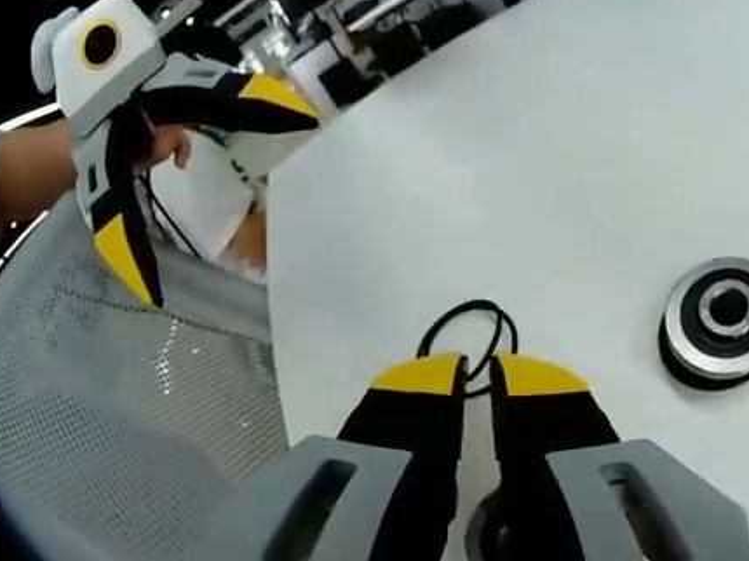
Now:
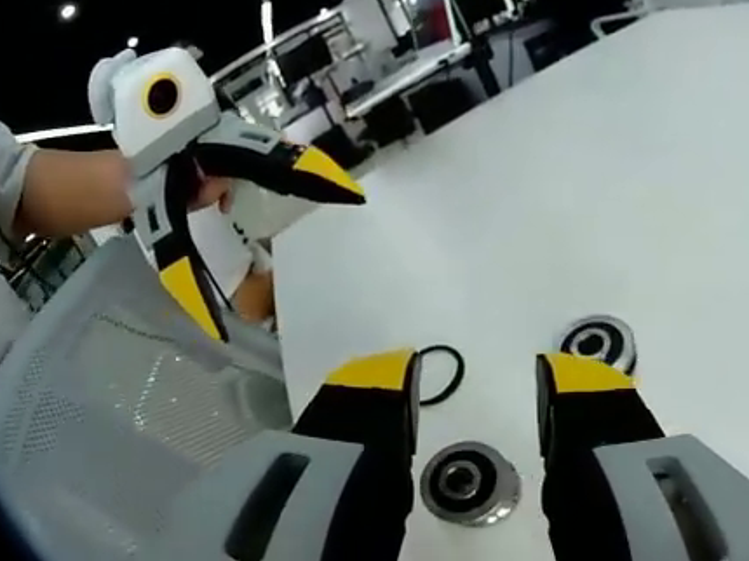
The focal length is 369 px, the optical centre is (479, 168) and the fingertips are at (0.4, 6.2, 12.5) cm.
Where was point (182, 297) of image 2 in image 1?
[113, 259]
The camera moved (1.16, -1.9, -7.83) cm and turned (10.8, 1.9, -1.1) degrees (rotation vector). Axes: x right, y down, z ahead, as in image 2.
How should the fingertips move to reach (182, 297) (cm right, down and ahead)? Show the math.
Match in image 1: (113, 259)
Lens distortion: too large to triangulate
Depth by eye ≈ 13.4 cm
Right of the camera ≈ -15.1 cm
Down from the camera ≈ 6.5 cm
From the fingertips = (right, down, depth) − fingertips = (-15.1, 6.5, 13.4) − (0.4, 6.2, 12.5) = (-15.5, 0.3, 0.9) cm
Between the fingers? no
